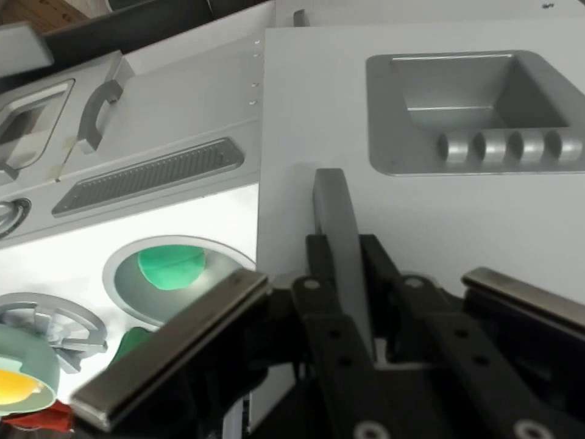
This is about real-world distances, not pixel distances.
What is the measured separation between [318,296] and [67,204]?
0.34 metres

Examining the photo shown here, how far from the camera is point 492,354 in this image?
93mm

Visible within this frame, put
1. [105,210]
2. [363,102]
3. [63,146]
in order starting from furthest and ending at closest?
[63,146] → [105,210] → [363,102]

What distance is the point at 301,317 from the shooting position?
0.357 feet

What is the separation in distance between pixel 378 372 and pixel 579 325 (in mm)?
52

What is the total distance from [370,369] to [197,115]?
0.39 m

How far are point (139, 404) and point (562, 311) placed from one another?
0.10 metres

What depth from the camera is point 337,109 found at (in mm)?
243

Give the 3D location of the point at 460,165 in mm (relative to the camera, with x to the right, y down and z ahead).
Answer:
(76, -25, 208)

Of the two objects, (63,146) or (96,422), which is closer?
(96,422)

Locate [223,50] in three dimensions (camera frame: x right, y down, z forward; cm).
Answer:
(-8.2, -20.0, 52.7)

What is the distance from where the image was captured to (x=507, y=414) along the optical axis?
0.244 feet

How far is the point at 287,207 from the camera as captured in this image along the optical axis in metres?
0.20

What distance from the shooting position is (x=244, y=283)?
124mm

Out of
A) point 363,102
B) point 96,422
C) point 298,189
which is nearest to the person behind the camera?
point 96,422

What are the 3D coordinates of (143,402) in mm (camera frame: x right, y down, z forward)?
(-28, 34, 82)

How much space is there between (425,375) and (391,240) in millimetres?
92

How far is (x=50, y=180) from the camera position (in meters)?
0.43

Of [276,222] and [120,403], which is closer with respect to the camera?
[120,403]

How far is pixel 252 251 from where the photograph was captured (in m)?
0.40

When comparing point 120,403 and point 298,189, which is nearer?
point 120,403

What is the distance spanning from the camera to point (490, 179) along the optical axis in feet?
0.66

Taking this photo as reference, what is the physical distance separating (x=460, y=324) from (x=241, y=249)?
0.989ft
